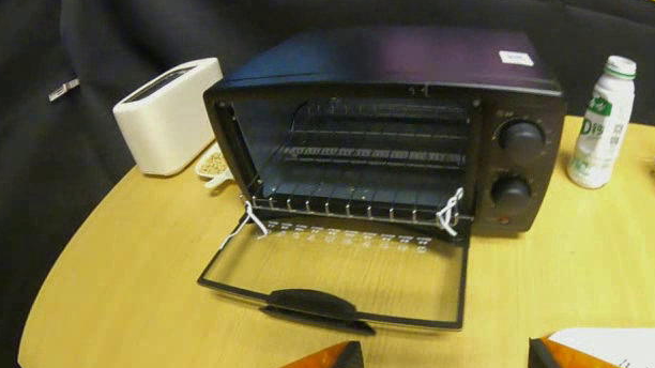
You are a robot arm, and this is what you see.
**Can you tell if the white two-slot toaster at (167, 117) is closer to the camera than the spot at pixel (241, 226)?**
No

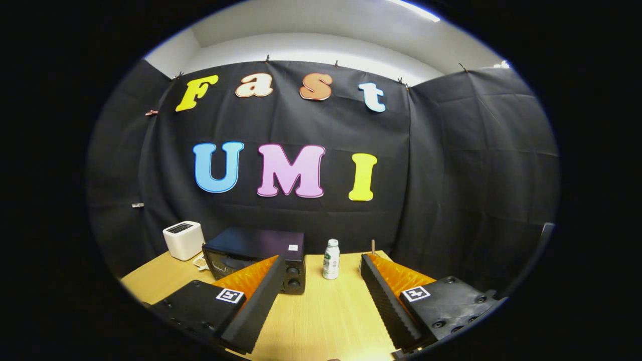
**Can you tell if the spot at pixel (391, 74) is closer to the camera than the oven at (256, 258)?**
No

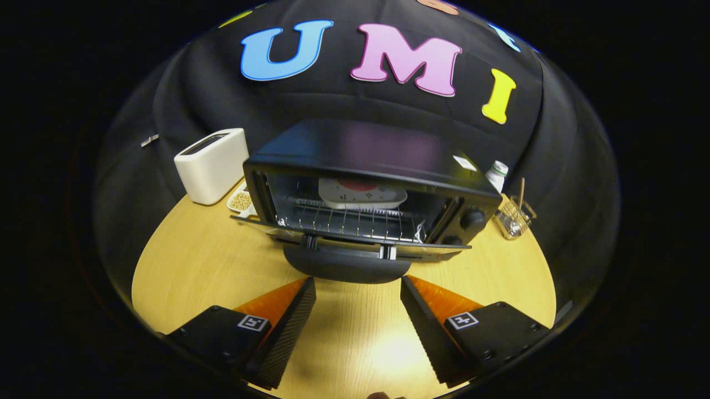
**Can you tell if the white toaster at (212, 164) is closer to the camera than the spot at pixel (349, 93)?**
Yes

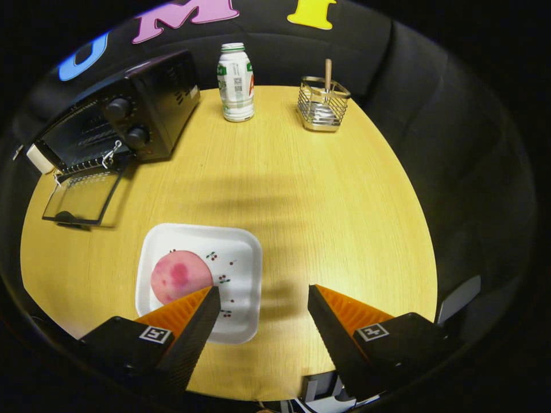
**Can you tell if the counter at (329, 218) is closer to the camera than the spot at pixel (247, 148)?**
Yes

